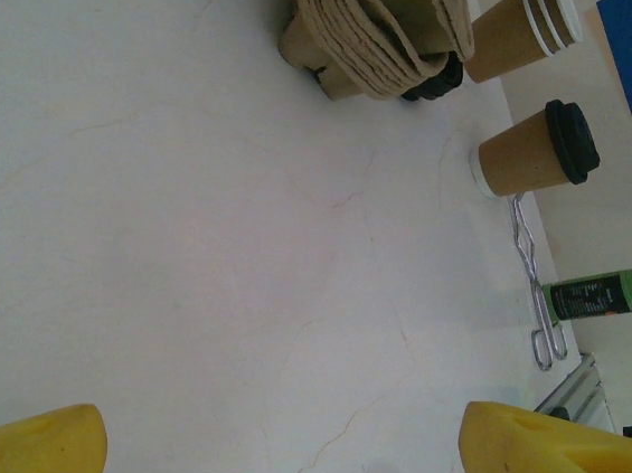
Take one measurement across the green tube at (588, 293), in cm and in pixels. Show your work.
Physical span ≈ 4.6 cm
Opposite edges: (586, 277), (592, 315)
Apparent span = √((592 − 586)² + (315 − 277)²) = 38 px
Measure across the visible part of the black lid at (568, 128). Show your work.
Physical span ≈ 8.4 cm
Opposite edges: (558, 100), (586, 179)
Apparent span = √((586 − 558)² + (179 − 100)²) = 84 px
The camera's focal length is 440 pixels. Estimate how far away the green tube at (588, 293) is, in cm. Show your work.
Distance from the camera = focal length × physical span / apparent span = 440 × 4.6 / 38 = 53.3 cm
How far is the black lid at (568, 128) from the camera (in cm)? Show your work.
Distance from the camera = focal length × physical span / apparent span = 440 × 8.4 / 84 = 44.0 cm
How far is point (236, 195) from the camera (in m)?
0.243
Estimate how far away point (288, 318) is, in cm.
24.8
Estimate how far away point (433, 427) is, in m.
0.321
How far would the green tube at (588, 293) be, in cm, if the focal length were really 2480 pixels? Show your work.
Distance from the camera = focal length × physical span / apparent span = 2480 × 4.6 / 38 = 300.2 cm
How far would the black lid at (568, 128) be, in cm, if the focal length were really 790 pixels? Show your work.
Distance from the camera = focal length × physical span / apparent span = 790 × 8.4 / 84 = 79.0 cm
